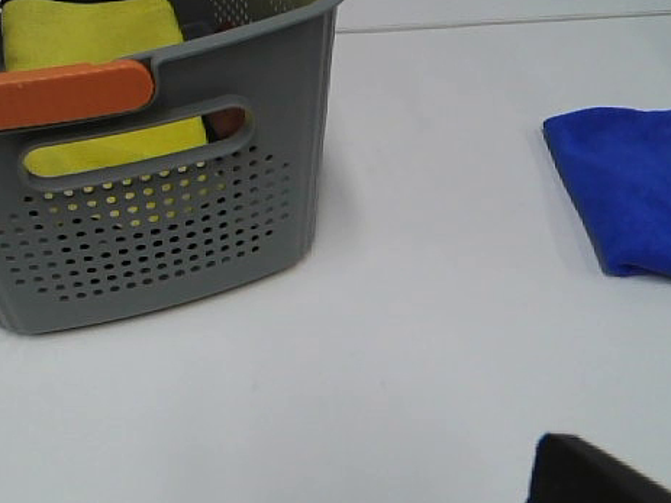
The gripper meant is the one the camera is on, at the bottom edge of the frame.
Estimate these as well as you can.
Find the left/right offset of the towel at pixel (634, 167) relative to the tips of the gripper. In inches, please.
10.1 inches right
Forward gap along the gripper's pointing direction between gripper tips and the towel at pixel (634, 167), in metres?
0.362 metres
